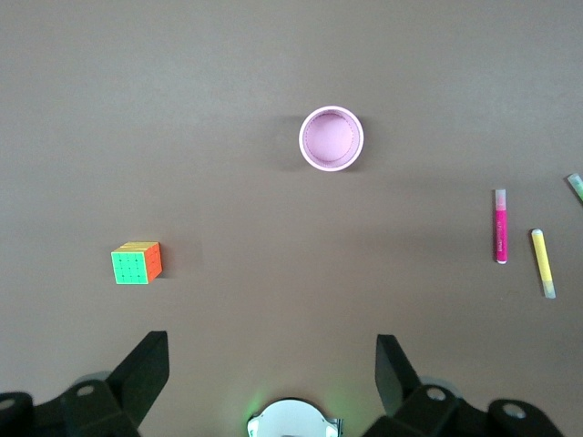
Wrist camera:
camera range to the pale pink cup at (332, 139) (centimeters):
58.2
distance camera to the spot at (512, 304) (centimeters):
63.8
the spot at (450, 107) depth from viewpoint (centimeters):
56.3
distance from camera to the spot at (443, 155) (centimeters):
58.2
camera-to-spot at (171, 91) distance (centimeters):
58.7
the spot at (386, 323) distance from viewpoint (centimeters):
66.5
